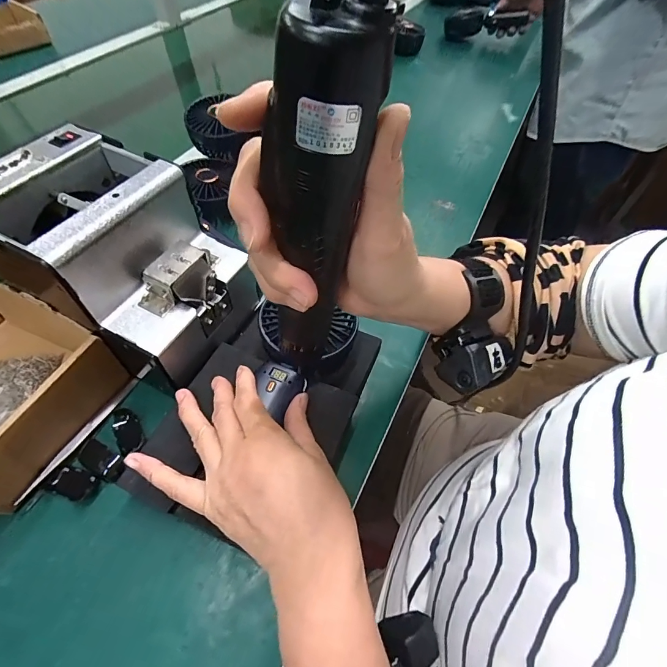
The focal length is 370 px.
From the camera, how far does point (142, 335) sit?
28.2 centimetres

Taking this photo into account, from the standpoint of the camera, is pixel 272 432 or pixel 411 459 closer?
pixel 272 432

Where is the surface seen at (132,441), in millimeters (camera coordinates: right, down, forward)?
(-166, 89, 309)

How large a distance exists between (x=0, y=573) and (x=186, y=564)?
0.128 m

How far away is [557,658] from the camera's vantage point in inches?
6.29

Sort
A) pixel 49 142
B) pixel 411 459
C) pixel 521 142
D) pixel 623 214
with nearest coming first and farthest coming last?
pixel 49 142 < pixel 411 459 < pixel 521 142 < pixel 623 214

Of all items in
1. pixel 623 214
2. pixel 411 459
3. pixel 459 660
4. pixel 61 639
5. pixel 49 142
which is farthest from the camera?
pixel 623 214

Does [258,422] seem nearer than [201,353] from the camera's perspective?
Yes

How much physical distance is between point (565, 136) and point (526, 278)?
0.559 m

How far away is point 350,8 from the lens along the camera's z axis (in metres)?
0.111

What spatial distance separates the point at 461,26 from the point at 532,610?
1038 millimetres

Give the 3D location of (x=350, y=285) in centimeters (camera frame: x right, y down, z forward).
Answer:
(1.0, -2.8, 21.5)

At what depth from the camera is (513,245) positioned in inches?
11.84

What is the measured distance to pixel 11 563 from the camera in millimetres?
267

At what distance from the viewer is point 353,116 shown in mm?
126

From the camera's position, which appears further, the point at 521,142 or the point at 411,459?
the point at 521,142

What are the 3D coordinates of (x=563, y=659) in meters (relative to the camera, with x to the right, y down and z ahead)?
(0.097, 0.137, 0.158)

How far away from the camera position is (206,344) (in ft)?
1.065

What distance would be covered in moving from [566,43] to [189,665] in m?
0.937

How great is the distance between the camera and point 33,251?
9.25 inches

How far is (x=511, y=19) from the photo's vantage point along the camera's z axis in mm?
765

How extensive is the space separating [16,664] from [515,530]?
32.5cm

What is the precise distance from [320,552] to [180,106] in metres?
0.997
